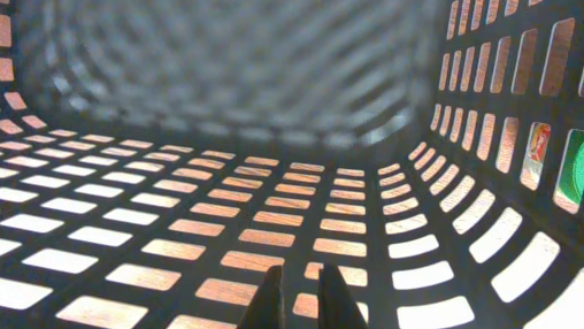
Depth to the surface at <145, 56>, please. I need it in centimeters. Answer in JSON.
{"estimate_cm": 32.5}
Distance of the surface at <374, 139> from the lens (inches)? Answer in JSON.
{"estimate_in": 11.8}
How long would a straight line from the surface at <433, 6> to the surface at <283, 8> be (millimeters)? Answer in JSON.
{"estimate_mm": 117}
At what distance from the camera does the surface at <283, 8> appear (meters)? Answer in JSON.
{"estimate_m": 0.295}
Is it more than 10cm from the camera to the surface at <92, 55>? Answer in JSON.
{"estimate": true}
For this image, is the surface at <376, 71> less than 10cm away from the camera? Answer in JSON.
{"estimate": false}
